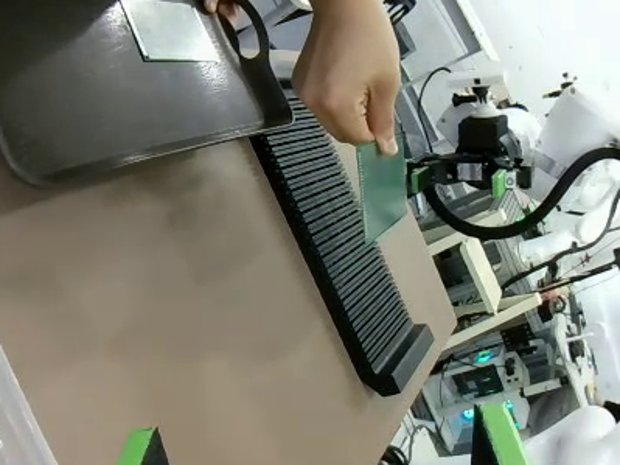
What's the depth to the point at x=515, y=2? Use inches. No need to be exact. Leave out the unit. 122
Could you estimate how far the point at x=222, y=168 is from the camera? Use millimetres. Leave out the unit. 657
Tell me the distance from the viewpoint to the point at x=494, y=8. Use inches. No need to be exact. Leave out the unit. 125
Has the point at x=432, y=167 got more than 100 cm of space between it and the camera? no
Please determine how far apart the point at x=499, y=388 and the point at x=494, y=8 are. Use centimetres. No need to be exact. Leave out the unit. 223
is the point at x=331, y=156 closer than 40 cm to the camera no
